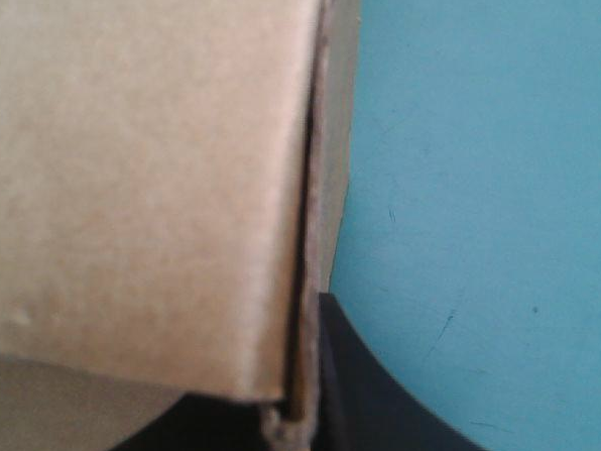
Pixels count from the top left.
- What distance separates the point at 415,187 from the camera, in centimeters? Return JSON.
- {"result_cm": 24.9}
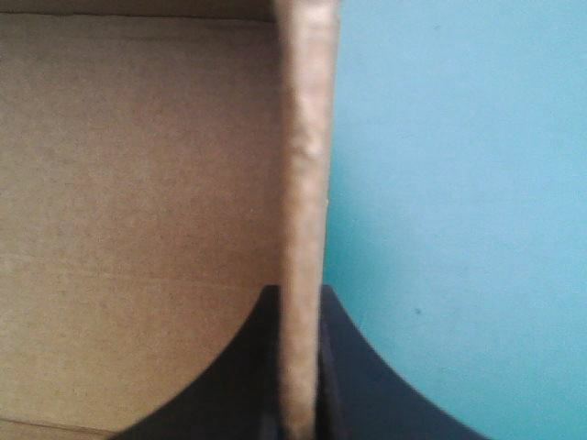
- What distance separates the point at 554,376 from the camera, in centimeters? Return JSON.
- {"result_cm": 26.6}
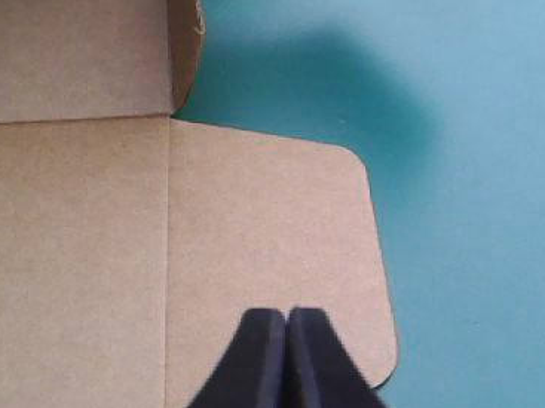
- What distance separates the point at 12,264 from the camera, in centimeters? Return JSON.
- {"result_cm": 33.1}
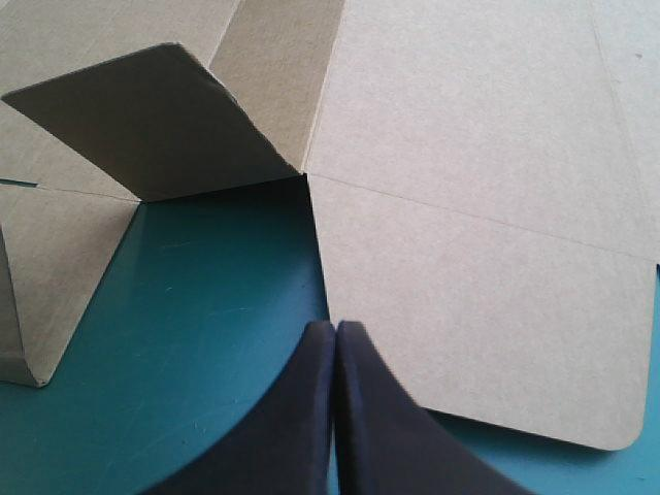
- What distance separates the point at 26,410 from the camera, in centimeters? Return JSON.
- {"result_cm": 21.4}
